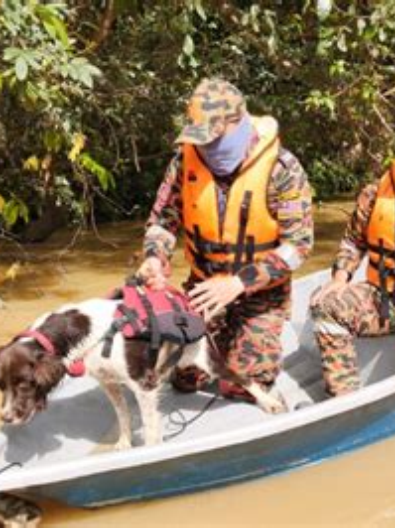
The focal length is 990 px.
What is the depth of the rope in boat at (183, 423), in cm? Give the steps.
Endpoints: (166, 426), (220, 398)
Physical span ≈ 26.3 cm
Span in the image = √((220 - 166)² + (426 - 398)²) = 61 px
Distance from the camera = focal length × physical span / span in the image = 990 × 26.3 / 61 = 426.8 cm
